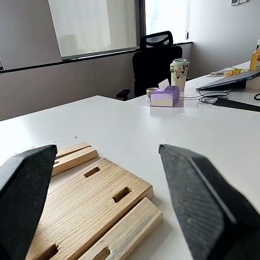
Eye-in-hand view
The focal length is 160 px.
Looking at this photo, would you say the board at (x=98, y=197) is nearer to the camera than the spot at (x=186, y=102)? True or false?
True
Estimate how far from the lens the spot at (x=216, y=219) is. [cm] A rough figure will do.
6 centimetres
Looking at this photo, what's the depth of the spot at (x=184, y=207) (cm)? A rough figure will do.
8 centimetres
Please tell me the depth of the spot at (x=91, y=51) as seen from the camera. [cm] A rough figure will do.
166 centimetres
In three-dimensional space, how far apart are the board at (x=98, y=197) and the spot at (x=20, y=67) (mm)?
1344 millimetres
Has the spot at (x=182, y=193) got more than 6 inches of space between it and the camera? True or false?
False
